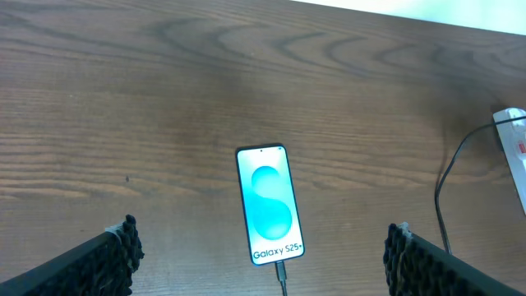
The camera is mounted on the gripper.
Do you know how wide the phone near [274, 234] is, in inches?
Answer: ~3in
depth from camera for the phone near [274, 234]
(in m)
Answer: ~0.36m
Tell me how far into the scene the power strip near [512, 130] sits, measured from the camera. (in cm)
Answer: ~50cm
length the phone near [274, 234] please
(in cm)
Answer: ~16cm
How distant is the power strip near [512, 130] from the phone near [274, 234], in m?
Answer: ~0.50m
